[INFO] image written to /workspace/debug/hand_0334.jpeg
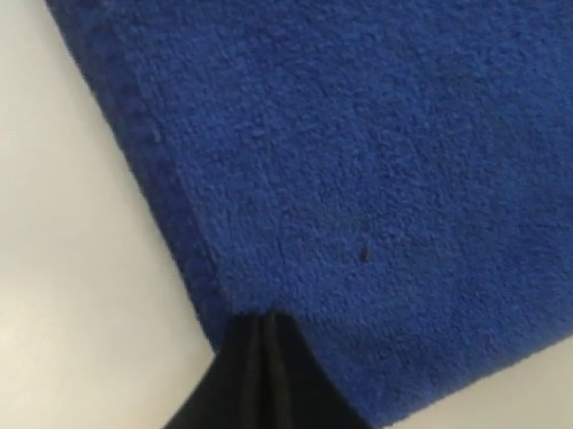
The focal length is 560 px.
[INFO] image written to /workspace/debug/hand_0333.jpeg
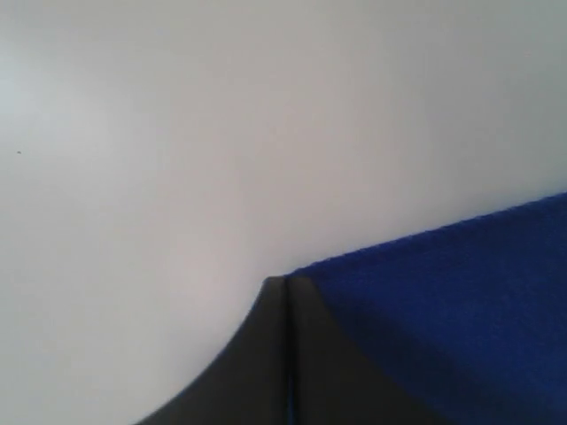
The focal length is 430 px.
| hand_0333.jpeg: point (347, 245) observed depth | 14.3 centimeters |
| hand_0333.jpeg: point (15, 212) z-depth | 16.7 centimeters |
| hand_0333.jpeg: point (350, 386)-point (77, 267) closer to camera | point (350, 386) |
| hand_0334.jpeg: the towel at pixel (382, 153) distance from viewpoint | 12.1 centimeters |
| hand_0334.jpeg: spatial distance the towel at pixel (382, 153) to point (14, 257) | 7.9 centimeters |
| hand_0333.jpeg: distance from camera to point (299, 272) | 14.2 centimeters |
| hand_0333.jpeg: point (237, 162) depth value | 15.3 centimeters |
